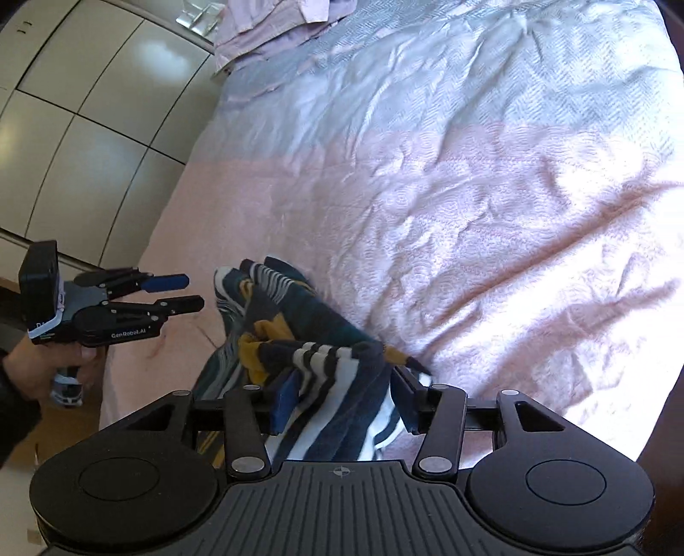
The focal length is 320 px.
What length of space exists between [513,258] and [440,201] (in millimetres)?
83

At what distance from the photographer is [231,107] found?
0.829m

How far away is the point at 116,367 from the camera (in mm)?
898

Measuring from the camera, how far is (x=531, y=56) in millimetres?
191

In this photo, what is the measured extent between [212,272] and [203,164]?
20.97 inches

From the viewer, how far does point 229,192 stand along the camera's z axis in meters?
0.576

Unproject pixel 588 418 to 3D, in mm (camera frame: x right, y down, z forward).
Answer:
(129, 64, 126)

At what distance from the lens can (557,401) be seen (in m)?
0.142

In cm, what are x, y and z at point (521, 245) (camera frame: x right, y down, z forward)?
(11.7, -3.6, 19.1)

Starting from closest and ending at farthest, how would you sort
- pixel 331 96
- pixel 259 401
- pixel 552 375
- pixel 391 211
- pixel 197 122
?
pixel 259 401, pixel 552 375, pixel 391 211, pixel 331 96, pixel 197 122

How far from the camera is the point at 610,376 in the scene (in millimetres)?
125

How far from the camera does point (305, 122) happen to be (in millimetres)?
451

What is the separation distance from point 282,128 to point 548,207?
1.583 feet

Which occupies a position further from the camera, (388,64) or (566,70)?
(388,64)

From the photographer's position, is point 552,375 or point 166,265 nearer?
point 552,375

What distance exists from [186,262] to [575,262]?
0.685m

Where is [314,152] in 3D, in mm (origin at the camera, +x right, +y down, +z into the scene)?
(-45, -199, 400)

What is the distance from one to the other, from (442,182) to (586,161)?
4.92 inches

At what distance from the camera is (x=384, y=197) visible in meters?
0.286

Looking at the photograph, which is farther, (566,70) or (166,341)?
(166,341)

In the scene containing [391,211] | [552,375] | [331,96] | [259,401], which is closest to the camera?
[259,401]

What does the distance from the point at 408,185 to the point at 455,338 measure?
14.7 centimetres

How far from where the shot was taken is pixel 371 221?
28.6cm
